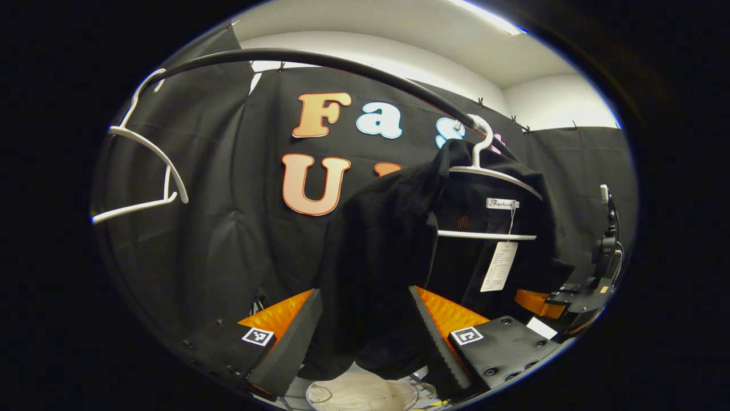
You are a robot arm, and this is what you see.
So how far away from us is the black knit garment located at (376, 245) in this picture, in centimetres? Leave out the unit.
22.3

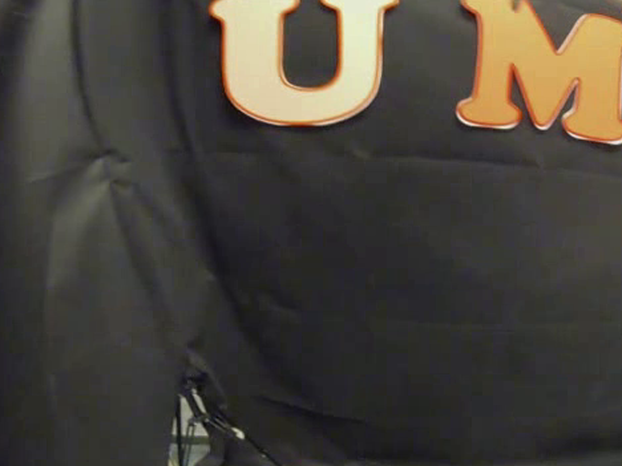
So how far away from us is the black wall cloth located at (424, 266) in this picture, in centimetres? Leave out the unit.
76.3

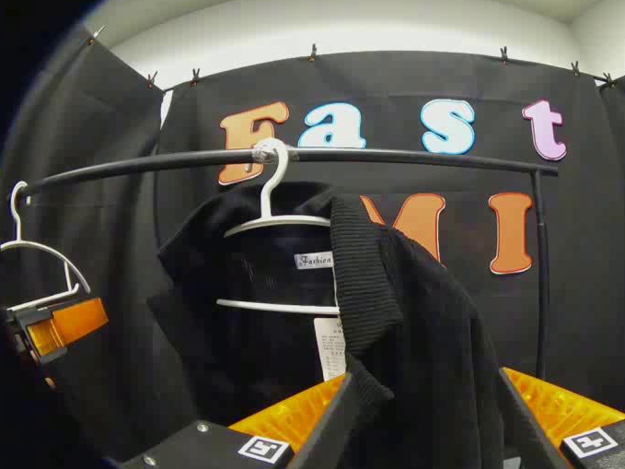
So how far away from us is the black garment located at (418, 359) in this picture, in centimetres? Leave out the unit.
21.3

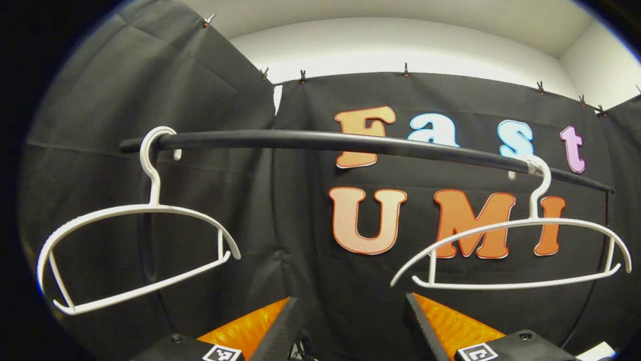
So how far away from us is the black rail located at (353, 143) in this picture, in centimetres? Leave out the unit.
19.6

